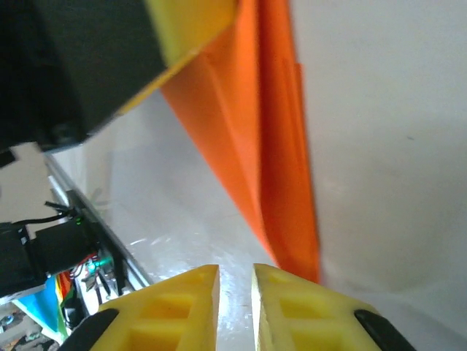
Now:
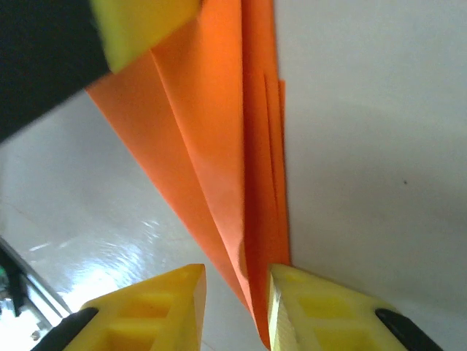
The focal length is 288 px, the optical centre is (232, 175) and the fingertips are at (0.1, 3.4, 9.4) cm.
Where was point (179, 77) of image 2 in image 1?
[224, 74]
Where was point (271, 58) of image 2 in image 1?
[288, 47]
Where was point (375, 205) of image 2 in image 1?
[386, 163]
